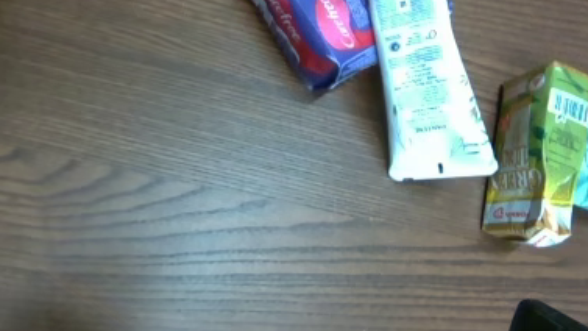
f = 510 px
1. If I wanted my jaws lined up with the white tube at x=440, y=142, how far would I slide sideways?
0.15 m right
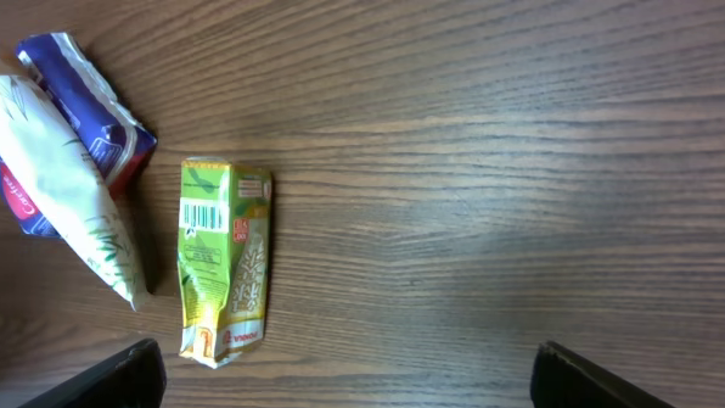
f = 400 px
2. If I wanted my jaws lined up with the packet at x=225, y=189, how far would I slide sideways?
0.08 m left
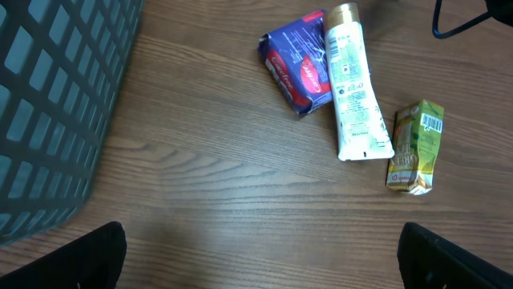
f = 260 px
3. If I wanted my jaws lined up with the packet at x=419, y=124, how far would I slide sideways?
0.23 m right
